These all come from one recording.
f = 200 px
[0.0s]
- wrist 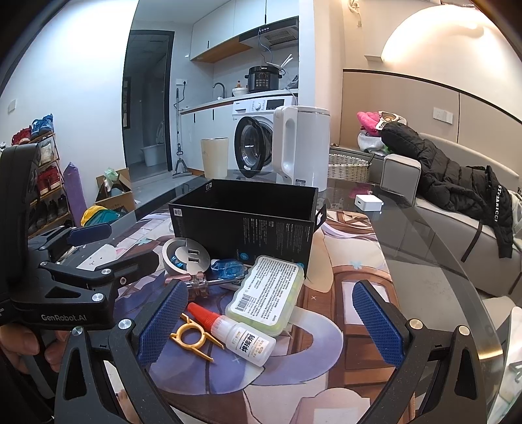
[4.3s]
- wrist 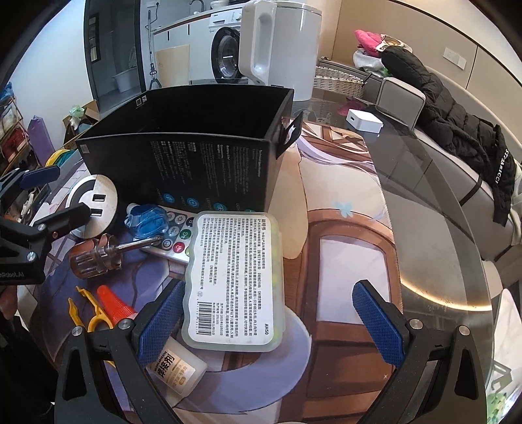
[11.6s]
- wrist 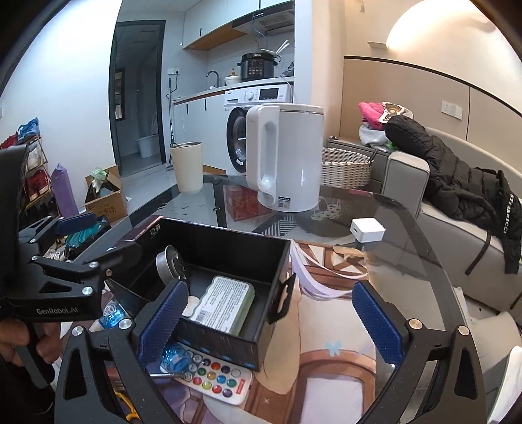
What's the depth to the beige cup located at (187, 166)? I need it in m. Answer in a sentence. It's roughly 0.443 m from the lens.
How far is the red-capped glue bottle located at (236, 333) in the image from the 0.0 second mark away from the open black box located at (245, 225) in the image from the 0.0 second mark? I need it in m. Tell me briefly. approx 0.110 m
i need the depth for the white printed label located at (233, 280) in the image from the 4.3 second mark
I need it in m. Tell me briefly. Estimated at 0.098 m.
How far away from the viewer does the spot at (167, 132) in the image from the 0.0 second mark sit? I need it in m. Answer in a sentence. The camera is 2.145 m from the spot at (167, 132) in the image from the 0.0 second mark.
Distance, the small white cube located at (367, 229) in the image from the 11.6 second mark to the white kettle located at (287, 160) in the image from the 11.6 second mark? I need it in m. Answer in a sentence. I get 0.195 m.
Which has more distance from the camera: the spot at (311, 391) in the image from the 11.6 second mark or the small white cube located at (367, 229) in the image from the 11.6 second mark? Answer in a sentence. The small white cube located at (367, 229) in the image from the 11.6 second mark is more distant.
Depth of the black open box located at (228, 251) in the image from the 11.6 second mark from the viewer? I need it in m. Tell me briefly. Close to 0.233 m.
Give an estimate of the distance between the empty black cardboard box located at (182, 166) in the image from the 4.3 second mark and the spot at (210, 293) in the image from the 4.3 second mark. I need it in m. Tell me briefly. About 0.075 m apart.
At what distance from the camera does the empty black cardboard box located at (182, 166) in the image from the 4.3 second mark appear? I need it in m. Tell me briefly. 0.109 m or so.
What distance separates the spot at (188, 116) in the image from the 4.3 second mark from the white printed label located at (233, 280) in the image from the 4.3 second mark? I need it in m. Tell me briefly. roughly 0.195 m
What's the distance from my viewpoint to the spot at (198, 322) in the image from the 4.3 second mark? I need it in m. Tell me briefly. Looks like 0.086 m.
